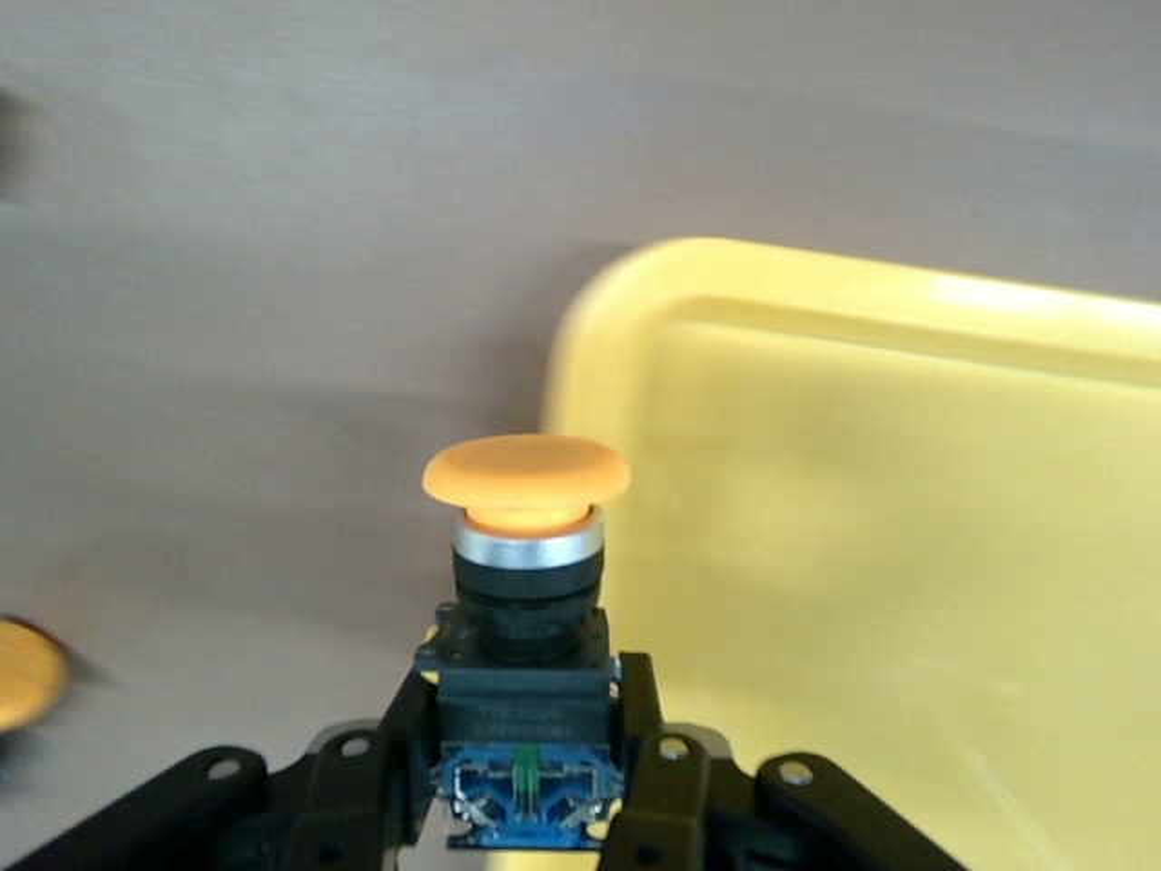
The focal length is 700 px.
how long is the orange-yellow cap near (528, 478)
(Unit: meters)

About 0.040 m

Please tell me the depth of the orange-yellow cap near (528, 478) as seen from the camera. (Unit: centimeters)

About 13.2 cm

